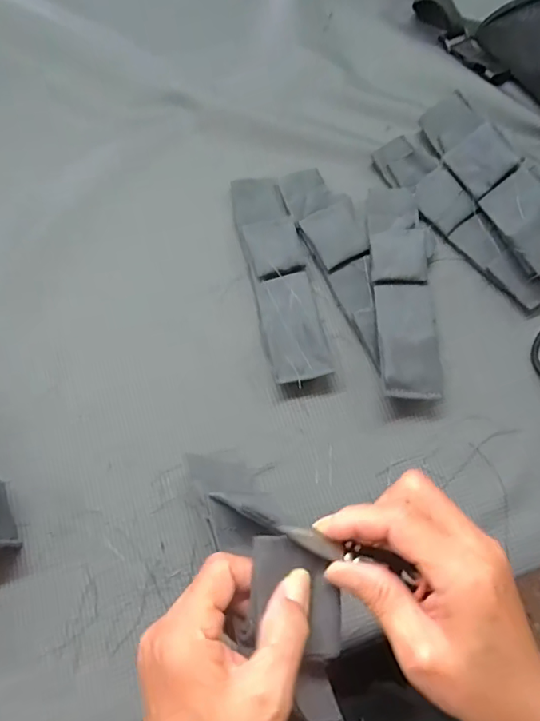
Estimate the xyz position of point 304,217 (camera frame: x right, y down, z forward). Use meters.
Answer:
(0.031, -0.126, 0.455)

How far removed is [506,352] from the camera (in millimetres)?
425

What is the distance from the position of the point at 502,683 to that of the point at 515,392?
0.253 m

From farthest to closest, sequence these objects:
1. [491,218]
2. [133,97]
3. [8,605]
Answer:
1. [133,97]
2. [491,218]
3. [8,605]

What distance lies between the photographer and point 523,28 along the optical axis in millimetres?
518

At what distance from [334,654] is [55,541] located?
21.7 centimetres

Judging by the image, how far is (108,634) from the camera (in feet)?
1.119

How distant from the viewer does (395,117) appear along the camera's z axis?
51.2 centimetres

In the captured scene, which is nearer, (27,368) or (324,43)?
(27,368)

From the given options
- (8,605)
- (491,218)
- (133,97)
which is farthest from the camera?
(133,97)

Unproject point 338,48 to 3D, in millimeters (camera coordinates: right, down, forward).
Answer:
(73, -332, 549)

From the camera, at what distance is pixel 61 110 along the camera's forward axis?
20.05 inches

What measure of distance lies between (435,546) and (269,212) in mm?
324

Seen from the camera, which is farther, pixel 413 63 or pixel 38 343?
pixel 413 63

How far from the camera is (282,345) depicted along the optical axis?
404 mm

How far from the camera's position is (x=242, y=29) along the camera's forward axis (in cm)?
55.2

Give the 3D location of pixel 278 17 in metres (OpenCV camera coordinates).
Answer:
(0.009, -0.374, 0.562)

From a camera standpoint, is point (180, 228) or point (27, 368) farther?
point (180, 228)

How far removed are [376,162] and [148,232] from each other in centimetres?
22.3

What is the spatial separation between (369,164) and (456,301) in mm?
158

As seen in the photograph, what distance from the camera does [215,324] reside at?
42.8 centimetres

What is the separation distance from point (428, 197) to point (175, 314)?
0.252m

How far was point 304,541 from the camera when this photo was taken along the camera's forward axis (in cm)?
24.5
